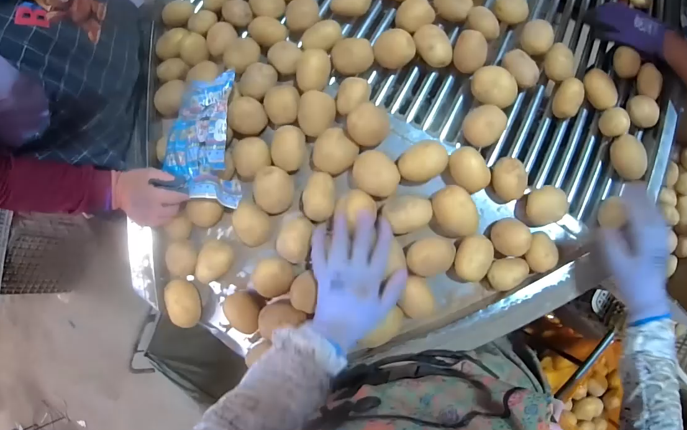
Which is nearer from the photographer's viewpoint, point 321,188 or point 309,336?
point 309,336

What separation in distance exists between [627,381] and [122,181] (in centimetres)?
76.8

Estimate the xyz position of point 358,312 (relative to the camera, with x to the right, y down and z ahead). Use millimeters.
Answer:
(19, 122, 473)

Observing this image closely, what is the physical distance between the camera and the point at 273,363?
425 mm

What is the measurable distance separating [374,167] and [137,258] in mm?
408

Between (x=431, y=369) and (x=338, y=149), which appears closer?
(x=431, y=369)

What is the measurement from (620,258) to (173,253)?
650 millimetres

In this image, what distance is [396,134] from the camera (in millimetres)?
567

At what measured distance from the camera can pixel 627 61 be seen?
472 millimetres

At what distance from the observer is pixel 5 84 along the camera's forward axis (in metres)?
0.30

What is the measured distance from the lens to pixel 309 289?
1.730 feet

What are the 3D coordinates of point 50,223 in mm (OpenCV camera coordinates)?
(-1137, 43, 1170)

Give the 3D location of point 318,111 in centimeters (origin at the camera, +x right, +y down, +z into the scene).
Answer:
(-3.6, -15.1, 54.8)

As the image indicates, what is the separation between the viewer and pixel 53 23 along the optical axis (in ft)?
1.12

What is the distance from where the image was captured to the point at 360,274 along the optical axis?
488 mm

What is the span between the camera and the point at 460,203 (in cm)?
49.7

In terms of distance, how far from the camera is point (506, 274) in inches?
19.61

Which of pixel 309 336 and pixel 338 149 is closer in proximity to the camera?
pixel 309 336

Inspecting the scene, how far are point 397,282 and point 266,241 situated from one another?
0.23 metres

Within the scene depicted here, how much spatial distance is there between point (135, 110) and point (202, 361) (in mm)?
765

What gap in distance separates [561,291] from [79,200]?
2.336ft
